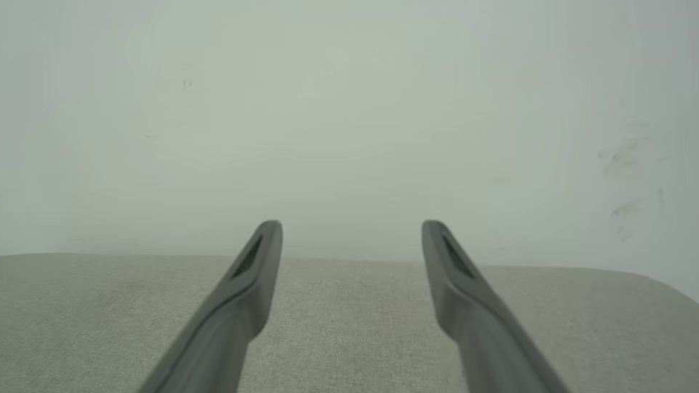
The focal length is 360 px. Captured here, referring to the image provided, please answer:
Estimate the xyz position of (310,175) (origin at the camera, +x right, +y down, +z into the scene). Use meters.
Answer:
(-0.072, -0.037, 0.644)

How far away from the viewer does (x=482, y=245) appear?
25.13 inches

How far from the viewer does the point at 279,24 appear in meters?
0.575

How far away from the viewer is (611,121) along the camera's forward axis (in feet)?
1.791

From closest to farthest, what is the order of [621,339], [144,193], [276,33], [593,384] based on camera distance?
[593,384], [621,339], [276,33], [144,193]

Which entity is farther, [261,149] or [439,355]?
[261,149]

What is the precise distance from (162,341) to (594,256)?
2.232 ft

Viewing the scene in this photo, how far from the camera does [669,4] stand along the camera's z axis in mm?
488

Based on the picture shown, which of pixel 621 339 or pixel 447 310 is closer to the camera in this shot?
pixel 447 310

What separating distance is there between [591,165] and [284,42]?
538 millimetres

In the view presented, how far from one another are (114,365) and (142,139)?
48.4 cm

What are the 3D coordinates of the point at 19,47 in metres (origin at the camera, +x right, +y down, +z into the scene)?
(-0.631, -0.287, 0.650)

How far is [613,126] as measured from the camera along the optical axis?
547 millimetres

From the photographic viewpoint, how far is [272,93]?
60.9cm

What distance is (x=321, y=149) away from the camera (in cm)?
62.7

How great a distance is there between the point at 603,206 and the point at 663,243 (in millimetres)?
129

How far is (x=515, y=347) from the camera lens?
65 millimetres

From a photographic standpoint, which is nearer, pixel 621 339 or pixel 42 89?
pixel 621 339

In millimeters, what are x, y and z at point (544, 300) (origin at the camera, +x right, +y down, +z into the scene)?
(220, 117, 390)

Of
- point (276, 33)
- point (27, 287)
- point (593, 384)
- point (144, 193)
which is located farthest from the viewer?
point (144, 193)

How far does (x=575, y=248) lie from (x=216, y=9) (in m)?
0.735

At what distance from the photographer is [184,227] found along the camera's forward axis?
2.360 feet

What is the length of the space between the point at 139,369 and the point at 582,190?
66.3 centimetres
